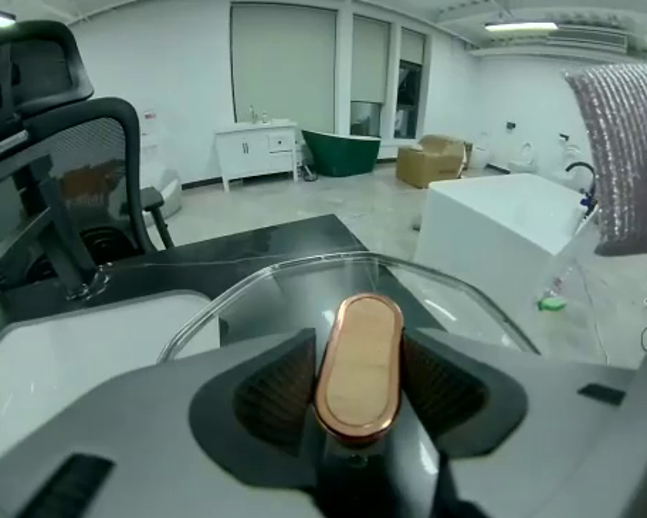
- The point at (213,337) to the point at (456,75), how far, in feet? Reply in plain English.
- About 17.6 feet, straight-line.
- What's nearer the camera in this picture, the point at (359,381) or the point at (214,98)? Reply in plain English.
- The closer one is the point at (359,381).
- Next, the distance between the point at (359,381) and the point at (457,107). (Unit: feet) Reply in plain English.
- It's about 17.6 feet.
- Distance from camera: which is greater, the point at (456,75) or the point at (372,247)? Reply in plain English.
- Probably the point at (456,75).
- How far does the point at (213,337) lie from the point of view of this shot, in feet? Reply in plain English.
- Close to 0.6 feet.
